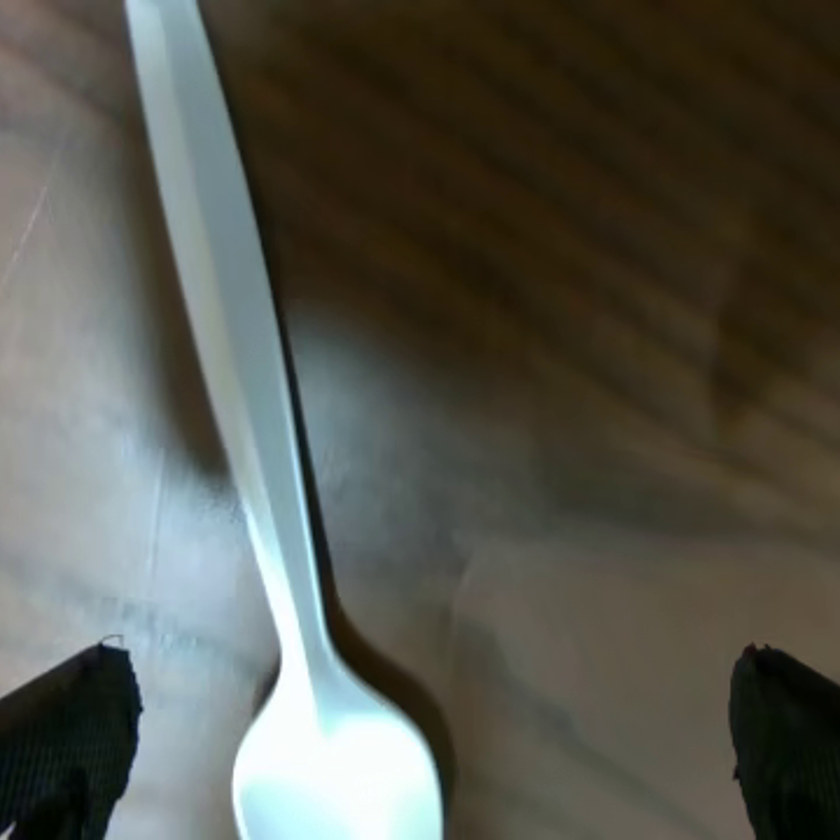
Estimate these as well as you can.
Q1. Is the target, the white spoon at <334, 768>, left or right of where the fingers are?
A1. Left.

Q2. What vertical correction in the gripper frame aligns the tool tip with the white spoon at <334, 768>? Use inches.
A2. Down: 2.1 inches.

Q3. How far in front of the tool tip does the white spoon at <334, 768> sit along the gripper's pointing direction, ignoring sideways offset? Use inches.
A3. 1.2 inches.

